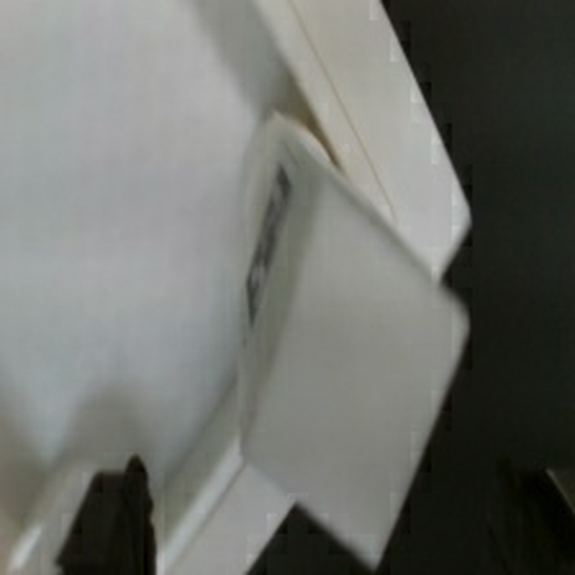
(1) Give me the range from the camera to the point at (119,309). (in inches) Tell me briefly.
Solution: Roughly 6.3 inches from the viewpoint.
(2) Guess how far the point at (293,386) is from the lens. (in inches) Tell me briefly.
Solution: Roughly 2.6 inches from the viewpoint.
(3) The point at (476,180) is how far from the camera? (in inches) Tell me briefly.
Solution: Depth: 6.8 inches.
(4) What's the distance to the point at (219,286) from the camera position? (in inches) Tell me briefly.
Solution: Depth: 6.4 inches.
